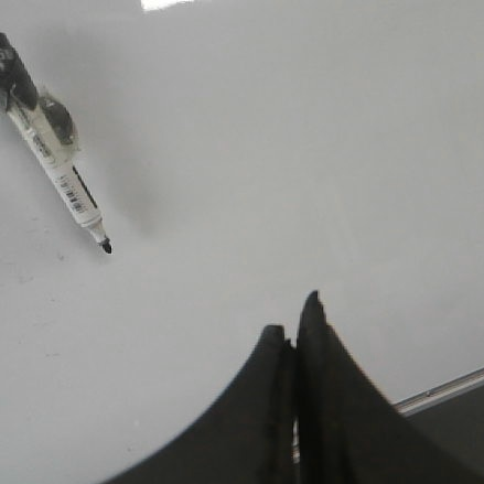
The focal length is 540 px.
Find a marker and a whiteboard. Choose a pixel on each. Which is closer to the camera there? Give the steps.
Marker: at (41, 118), depth: about 28.6 cm
Whiteboard: at (406, 164), depth: about 38.9 cm
Compare the depths: 28.6 < 38.9
Closer: marker
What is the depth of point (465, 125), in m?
0.391
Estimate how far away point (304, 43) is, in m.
0.335
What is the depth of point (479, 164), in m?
0.408
